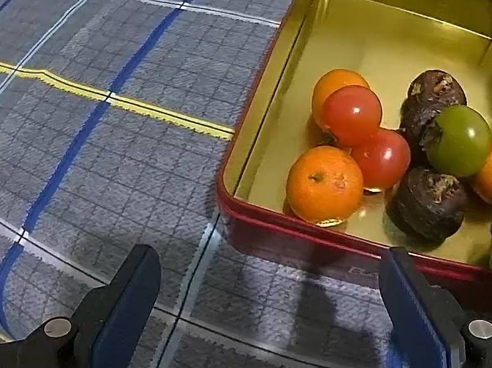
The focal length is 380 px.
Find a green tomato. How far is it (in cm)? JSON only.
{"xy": [454, 142], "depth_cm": 17.0}
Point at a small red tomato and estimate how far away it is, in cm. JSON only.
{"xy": [351, 114], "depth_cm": 17.5}
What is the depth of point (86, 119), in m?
0.230
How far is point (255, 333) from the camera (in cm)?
16.2
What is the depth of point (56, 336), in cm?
6.7
